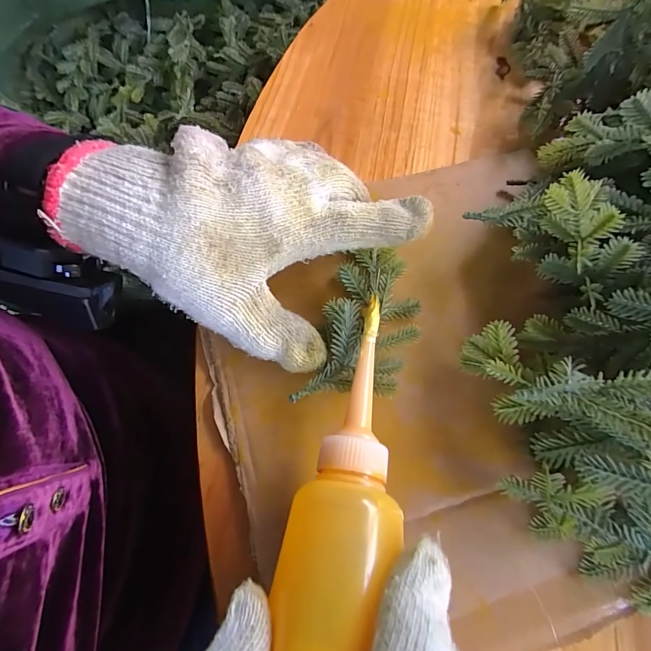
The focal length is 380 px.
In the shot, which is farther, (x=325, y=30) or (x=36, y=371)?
(x=325, y=30)

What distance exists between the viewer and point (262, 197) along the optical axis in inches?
6.97

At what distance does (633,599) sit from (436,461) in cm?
10.1

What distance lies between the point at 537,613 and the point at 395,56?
403mm

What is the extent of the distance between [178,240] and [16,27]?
567 mm

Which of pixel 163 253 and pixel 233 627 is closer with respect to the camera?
pixel 233 627

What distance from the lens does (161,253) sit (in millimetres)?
170

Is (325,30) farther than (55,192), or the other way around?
(325,30)

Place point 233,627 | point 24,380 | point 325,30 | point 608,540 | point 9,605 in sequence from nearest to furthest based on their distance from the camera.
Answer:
point 233,627, point 9,605, point 608,540, point 24,380, point 325,30

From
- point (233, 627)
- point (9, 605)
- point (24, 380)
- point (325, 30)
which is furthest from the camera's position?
point (325, 30)

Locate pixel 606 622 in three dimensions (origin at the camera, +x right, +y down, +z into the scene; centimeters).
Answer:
(12.8, 13.5, 17.1)

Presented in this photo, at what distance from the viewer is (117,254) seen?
174mm

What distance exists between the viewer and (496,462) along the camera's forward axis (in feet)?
0.644

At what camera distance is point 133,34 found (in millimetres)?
531

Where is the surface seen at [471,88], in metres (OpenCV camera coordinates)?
(0.124, -0.202, 0.321)

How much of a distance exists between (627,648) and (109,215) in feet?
0.993

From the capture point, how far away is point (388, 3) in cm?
35.9

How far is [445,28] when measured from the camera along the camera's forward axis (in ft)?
1.150

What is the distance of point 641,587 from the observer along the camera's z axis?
6.71 inches

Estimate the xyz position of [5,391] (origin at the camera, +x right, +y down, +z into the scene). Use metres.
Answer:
(-0.154, 0.032, 0.181)

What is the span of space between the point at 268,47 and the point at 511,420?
0.511 m

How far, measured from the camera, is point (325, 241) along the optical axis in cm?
19.1

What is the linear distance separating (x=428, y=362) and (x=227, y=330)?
11.3cm
